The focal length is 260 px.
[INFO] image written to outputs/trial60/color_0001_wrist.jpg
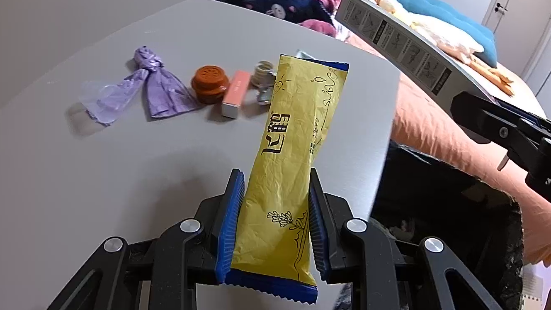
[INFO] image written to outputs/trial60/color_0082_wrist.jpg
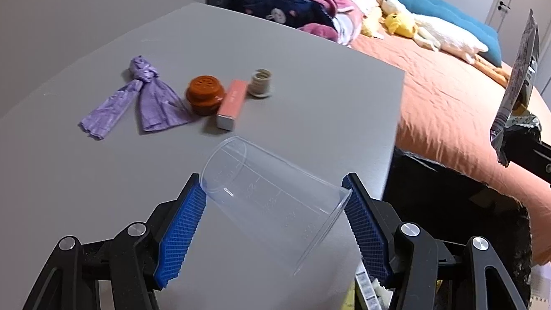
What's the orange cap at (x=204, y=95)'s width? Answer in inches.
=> 1.6in.
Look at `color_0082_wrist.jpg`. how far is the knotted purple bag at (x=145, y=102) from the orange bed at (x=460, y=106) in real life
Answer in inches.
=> 45.4in.
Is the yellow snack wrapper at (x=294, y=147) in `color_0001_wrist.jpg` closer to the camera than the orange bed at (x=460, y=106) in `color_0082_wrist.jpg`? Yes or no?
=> Yes.
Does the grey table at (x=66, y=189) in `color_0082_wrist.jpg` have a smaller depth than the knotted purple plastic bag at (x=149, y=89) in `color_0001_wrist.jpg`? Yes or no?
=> Yes.
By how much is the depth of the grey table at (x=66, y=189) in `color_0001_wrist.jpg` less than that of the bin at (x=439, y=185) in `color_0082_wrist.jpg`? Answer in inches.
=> 8.4in.
